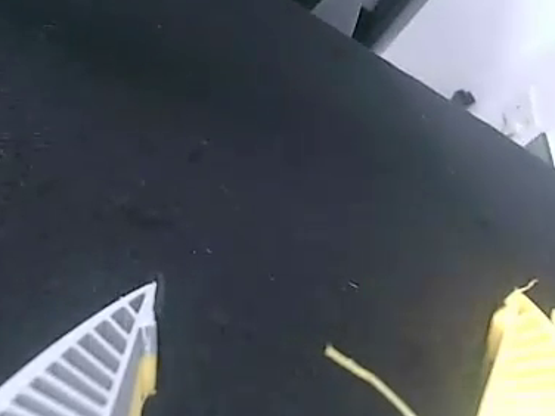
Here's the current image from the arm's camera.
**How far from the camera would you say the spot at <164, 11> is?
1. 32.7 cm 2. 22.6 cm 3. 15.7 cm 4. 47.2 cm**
1

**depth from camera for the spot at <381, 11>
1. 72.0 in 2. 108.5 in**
1

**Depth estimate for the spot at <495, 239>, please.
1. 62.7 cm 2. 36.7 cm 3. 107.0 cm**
2

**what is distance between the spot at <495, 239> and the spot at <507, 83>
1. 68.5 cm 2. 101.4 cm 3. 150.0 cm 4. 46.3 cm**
3

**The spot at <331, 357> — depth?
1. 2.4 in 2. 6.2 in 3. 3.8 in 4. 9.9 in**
4

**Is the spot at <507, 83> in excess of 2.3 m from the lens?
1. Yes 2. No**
2

